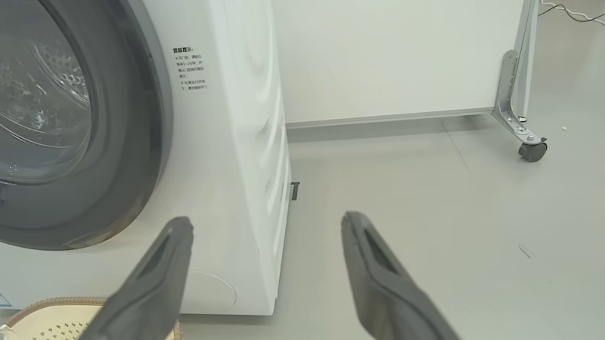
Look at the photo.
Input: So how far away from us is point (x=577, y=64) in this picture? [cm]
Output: 152.1
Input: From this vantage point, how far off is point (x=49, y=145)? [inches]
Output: 19.9
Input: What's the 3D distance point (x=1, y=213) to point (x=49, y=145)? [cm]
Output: 11.4
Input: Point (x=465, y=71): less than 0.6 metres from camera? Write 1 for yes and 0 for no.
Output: 0
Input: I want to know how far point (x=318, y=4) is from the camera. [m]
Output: 0.963
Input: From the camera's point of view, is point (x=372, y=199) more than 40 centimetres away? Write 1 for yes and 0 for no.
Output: 1
